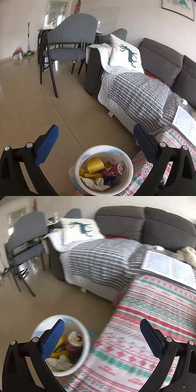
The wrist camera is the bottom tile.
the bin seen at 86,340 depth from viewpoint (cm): 21
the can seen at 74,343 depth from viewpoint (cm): 22
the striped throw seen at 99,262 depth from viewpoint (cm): 50
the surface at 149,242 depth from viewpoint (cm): 66
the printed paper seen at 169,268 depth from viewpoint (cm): 33
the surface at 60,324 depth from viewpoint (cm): 10
